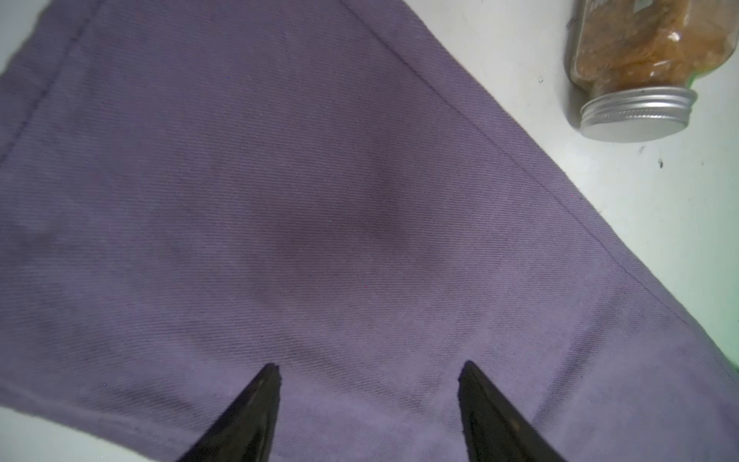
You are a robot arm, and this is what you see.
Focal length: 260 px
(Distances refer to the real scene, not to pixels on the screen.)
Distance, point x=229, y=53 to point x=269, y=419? approx 13.1 cm
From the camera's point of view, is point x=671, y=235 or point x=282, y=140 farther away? Point x=671, y=235 is the more distant one.
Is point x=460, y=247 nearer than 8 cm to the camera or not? no
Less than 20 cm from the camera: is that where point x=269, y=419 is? yes
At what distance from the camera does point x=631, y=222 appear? The camera is 18.4 cm from point x=631, y=222.
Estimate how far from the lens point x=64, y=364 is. About 10.3 cm.
